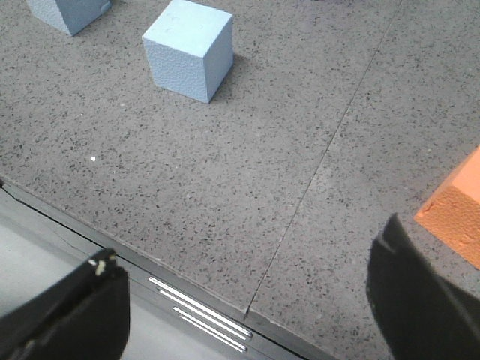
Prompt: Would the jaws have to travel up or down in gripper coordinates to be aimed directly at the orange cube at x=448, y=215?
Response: Shift down.

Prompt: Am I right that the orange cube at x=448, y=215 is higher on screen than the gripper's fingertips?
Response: Yes.

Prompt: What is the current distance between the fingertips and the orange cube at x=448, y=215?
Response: That's about 21.1 centimetres.

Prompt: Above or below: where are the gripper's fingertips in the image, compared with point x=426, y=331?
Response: The gripper's fingertips appear above point x=426, y=331 in the image.

